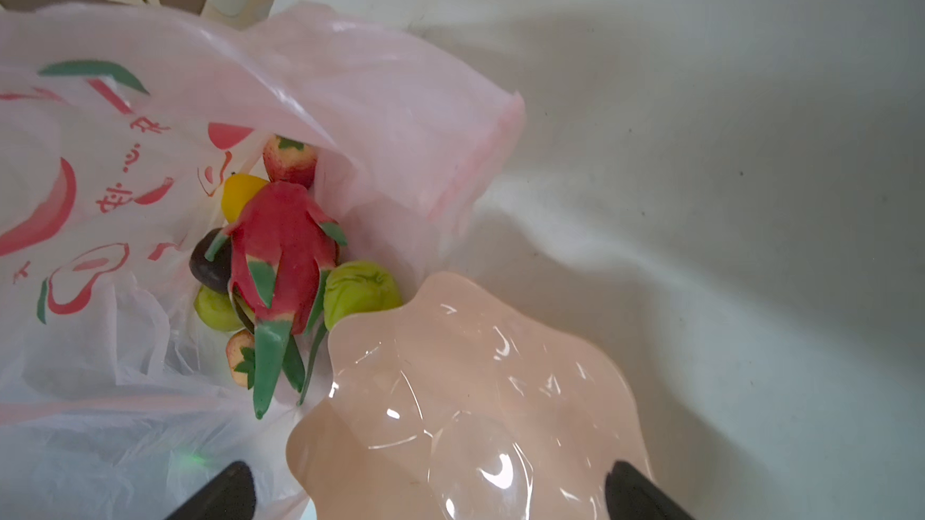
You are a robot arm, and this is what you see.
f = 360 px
Operator: Scanning the gripper left-to-right across the camera view, does it line up with the small toy fruits at pixel 294,277 before or after crossing where it is now?
1. before
2. after
Robot: 1
Operator: If the hand sits mid-frame, which side of it, left or right, has less room to spare because of the pink-red dragon fruit at pixel 277,228?
1. right
2. left
Robot: 2
Operator: Which way should the small toy fruits at pixel 294,277 slide to reach the nearer side edge of the photo, right or left?
1. right
2. left
Robot: 2
